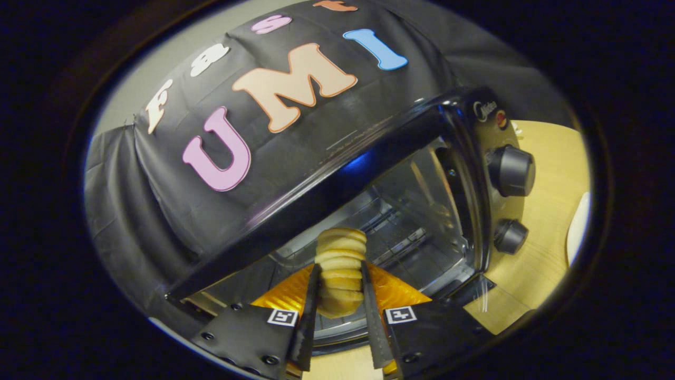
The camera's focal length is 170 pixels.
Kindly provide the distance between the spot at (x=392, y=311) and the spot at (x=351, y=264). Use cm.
About 6.6 centimeters, straight-line.
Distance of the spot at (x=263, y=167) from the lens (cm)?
About 52.4 centimeters from the camera.
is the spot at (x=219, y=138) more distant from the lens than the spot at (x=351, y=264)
yes
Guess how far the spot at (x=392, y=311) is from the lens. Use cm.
Its depth is about 6.3 centimeters.
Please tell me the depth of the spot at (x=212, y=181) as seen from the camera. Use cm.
I'd say 51.8 centimeters.
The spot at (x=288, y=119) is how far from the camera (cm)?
Close to 47.1 centimeters.
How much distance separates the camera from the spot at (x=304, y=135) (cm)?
Maybe 49.9 centimeters.
